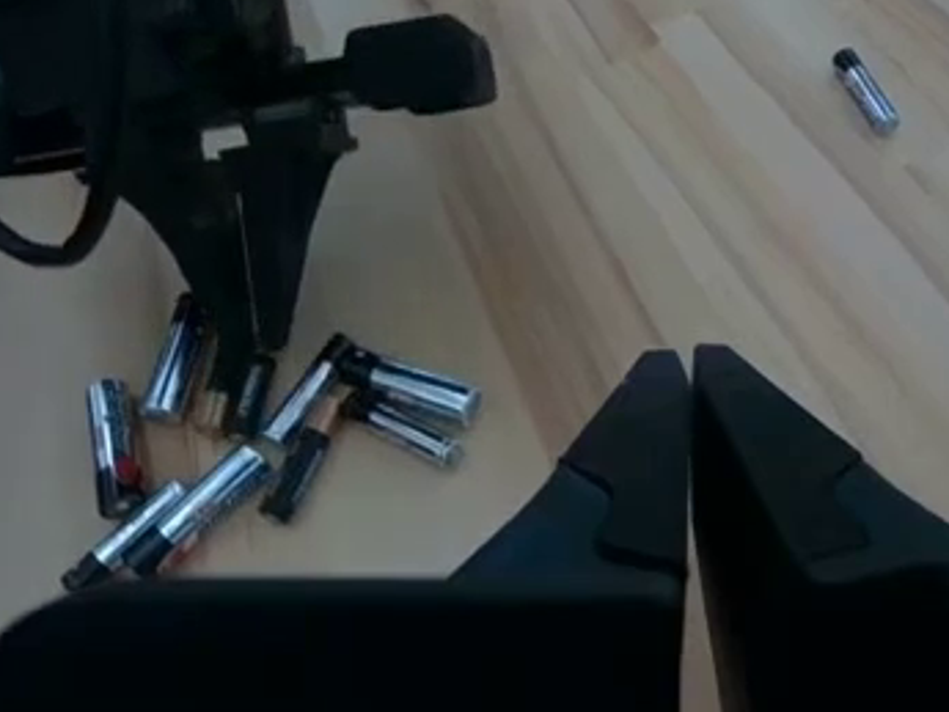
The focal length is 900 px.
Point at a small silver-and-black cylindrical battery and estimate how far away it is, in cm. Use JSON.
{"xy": [323, 375], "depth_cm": 30.8}
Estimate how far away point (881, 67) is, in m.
0.375
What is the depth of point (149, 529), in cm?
27.8
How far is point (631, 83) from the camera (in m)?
0.387
